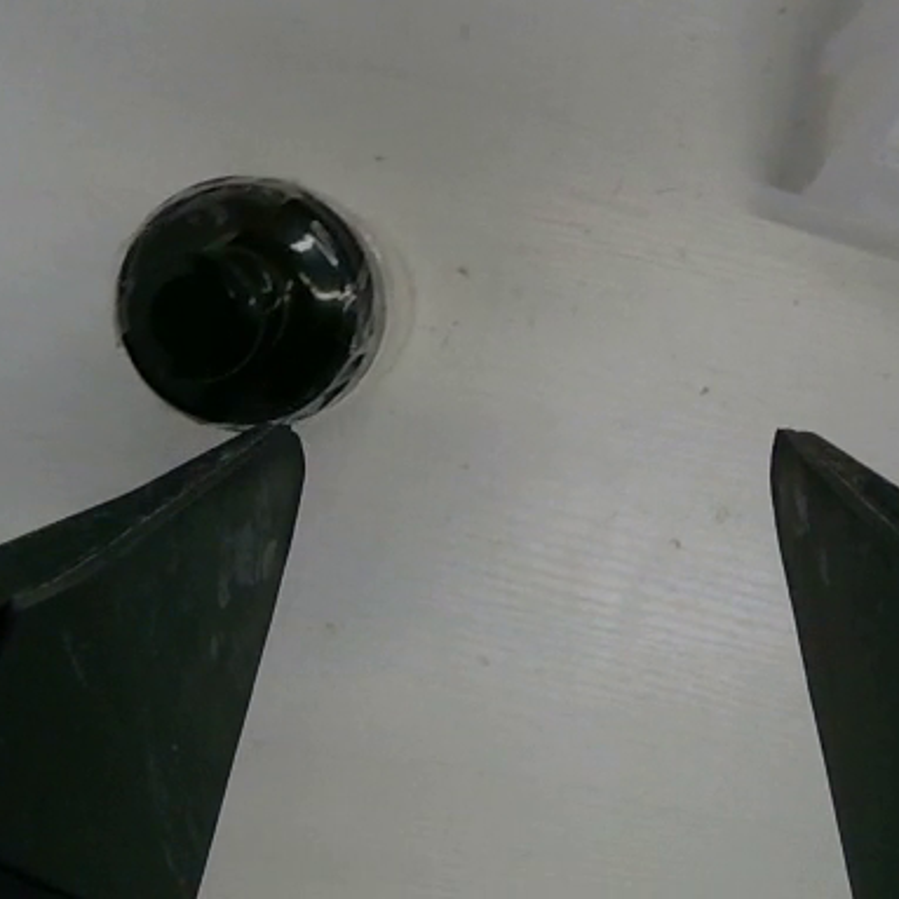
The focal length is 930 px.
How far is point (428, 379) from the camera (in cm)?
31.7
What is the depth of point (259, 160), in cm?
30.8
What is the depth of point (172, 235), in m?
0.190
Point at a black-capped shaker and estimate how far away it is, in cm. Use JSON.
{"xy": [249, 301], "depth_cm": 18.1}
